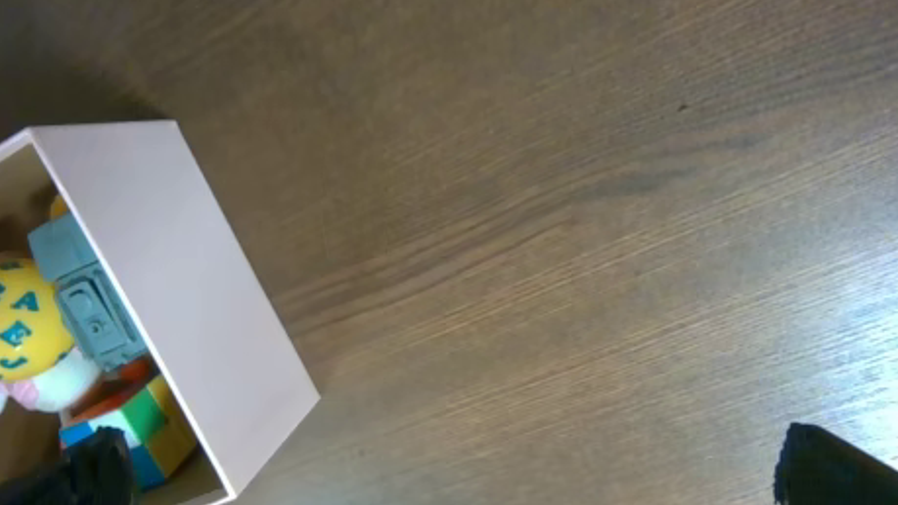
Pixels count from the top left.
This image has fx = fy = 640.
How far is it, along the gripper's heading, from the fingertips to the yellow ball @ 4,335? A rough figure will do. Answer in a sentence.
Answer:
I'd say 8 inches.
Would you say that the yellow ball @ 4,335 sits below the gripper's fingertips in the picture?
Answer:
No.
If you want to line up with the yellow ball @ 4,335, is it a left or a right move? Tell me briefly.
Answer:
Left!
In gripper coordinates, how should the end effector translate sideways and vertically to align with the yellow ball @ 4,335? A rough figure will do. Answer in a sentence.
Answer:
Move the gripper 9 inches left and 4 inches down.
